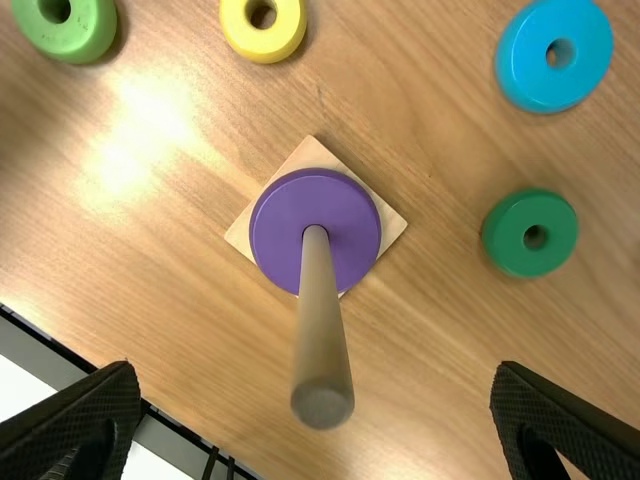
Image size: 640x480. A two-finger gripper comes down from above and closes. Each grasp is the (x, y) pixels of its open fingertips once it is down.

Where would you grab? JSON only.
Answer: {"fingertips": [[492, 281], [553, 175]]}

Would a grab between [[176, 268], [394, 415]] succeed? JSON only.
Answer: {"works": true}

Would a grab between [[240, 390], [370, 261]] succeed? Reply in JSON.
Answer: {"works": true}

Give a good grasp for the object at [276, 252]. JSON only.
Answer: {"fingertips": [[247, 411], [422, 214]]}

